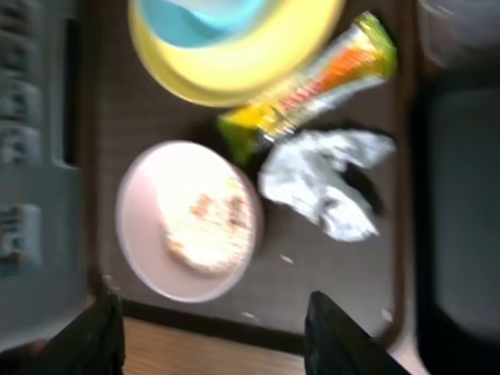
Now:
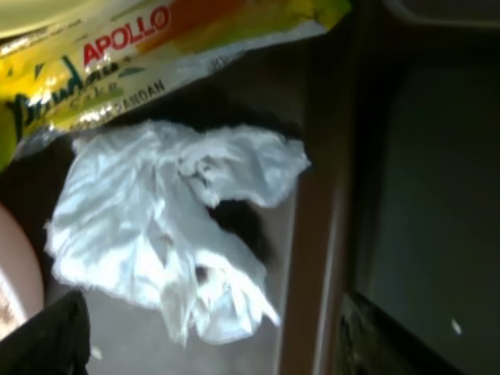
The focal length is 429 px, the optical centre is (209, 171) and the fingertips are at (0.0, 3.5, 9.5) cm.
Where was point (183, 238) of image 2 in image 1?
[320, 181]
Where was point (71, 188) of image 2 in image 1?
[272, 161]
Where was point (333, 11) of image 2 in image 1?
[389, 71]
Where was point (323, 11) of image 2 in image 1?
[385, 71]
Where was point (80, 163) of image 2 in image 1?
[275, 150]
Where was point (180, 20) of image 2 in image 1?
[322, 84]
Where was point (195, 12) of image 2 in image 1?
[328, 80]
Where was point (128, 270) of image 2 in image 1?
[295, 196]
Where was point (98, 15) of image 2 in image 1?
[285, 86]
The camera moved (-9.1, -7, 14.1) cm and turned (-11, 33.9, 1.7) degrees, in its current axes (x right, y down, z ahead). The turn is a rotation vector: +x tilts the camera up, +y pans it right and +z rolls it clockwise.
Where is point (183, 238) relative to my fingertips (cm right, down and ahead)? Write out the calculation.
In image 1: (320, 181)
Lens distortion: small
Without the rotation = (320, 181) rotated by (11, -33.9, -1.7) degrees = (56, 95)
Shift in y = 95 - 238 = -143 px
Pixels from centre = 95 - 171 = -76 px
Depth = (focal length * move down - pixels from centre * move ahead) / shift = (429 * (-7) - (-76) * 14.1) / (-143) = (-3003 - (-1071.6)) / (-143) = -1931.4 / (-143) = 13.5 cm
Right of the camera = (x - centre x) * depth / focal length = (183 - 209) * 13.5 / 429 = -0.8 cm
Down from the camera = (y - centre y) * depth / focal length = (238 - 171) * 13.5 / 429 = 2.1 cm
From the fingertips = (right, down, depth) - fingertips = (-0.8, 2.1, 13.5) - (0.0, 3.5, 9.5) = (-0.8, -1.4, 4.0) cm
Is that point where the fingertips would close? no
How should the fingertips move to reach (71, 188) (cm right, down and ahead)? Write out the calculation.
In image 1: (272, 161)
Lens distortion: small
Without the rotation = (272, 161) rotated by (11, -33.9, -1.7) degrees = (-1, 71)
Shift in y = 71 - 188 = -117 px
Pixels from centre = 71 - 171 = -100 px
Depth = (focal length * move down - pixels from centre * move ahead) / shift = (429 * (-7) - (-100) * 14.1) / (-117) = (-3003 - (-1410)) / (-117) = -1593 / (-117) = 13.6 cm
Right of the camera = (x - centre x) * depth / focal length = (71 - 209) * 13.6 / 429 = -4.4 cm
Down from the camera = (y - centre y) * depth / focal length = (188 - 171) * 13.6 / 429 = 0.5 cm
From the fingertips = (right, down, depth) - fingertips = (-4.4, 0.5, 13.6) - (0.0, 3.5, 9.5) = (-4.4, -3.0, 4.1) cm
Is that point where the fingertips would close? no
